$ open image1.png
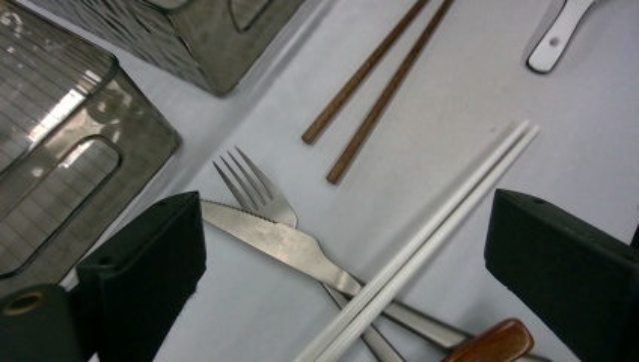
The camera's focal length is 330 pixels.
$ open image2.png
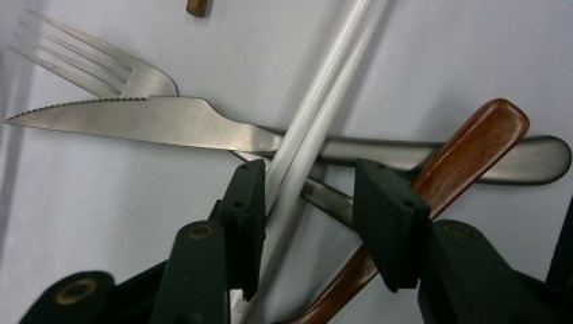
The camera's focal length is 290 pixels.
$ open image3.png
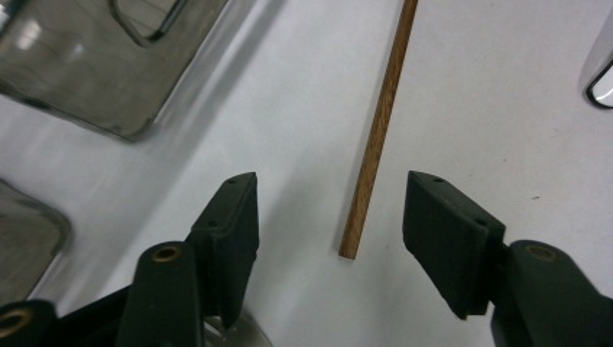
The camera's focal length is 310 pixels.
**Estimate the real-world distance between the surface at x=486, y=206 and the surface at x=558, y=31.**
9.8 cm

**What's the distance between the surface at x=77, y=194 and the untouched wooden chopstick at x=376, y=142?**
13.3 cm

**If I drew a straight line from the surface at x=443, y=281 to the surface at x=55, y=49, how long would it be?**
11.3 cm

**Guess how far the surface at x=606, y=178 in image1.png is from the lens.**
19.5 cm

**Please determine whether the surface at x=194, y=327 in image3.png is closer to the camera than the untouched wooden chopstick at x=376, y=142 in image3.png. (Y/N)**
Y

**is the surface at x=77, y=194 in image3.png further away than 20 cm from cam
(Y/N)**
N

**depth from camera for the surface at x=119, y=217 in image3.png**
13.4 cm

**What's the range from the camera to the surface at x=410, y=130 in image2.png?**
11.7 cm

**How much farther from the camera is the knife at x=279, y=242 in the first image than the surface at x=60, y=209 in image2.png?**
4.6 cm

